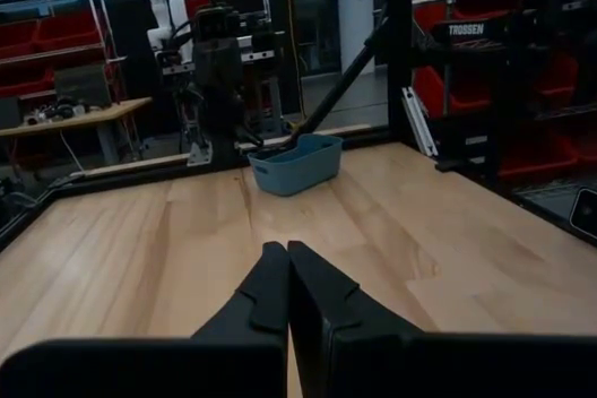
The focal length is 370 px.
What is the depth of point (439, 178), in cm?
56.4
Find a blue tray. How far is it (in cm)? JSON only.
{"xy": [301, 167], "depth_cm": 58.3}
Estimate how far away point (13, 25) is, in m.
3.212
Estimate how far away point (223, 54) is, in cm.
51.0
